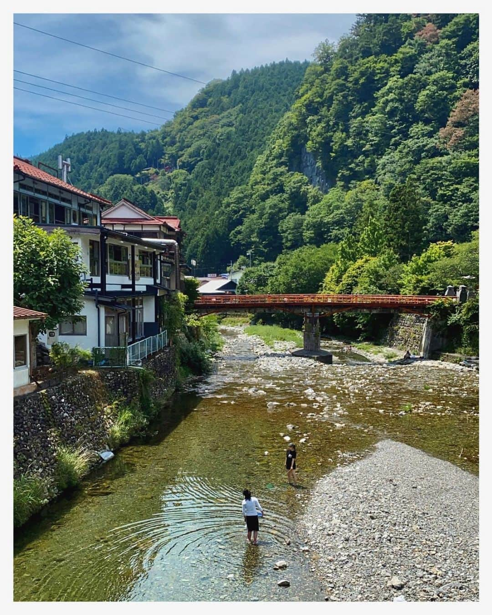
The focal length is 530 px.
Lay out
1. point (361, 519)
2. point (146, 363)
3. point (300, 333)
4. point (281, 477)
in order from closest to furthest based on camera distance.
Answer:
1. point (361, 519)
2. point (281, 477)
3. point (146, 363)
4. point (300, 333)

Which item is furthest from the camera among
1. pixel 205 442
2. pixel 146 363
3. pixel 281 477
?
pixel 146 363

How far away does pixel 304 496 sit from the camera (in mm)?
13859

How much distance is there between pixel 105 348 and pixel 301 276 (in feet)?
163

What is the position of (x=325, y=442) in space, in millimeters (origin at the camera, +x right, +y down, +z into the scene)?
(2805, 4793, 18750)

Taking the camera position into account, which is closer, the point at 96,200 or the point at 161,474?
the point at 161,474

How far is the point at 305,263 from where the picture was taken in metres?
68.9

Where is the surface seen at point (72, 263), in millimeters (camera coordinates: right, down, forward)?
(-5905, -1509, 17953)

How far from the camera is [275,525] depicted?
12258 mm

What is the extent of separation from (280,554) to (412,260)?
154 feet

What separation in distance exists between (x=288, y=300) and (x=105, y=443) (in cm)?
2815

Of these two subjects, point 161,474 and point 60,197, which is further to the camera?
point 60,197

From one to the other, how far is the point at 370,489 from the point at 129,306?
14722 mm

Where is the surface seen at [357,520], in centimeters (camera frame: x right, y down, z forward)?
(255, 489, 1211)

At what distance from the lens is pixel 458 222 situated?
62.4 metres

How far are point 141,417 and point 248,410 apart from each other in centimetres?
565

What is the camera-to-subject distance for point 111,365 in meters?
20.1

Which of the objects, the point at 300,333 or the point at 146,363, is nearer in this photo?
the point at 146,363

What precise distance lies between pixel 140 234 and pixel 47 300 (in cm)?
2029

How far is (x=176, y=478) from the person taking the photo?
15.2m

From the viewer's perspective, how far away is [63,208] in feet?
96.4

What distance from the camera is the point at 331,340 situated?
5328 cm

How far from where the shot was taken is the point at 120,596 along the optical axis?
934 cm
